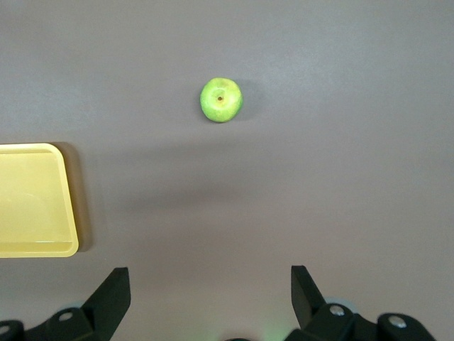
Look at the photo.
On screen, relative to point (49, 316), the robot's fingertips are higher.
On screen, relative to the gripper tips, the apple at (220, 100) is higher.
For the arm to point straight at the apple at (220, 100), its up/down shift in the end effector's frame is 14.8 centimetres up.
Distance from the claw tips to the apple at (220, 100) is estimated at 37.8 centimetres.
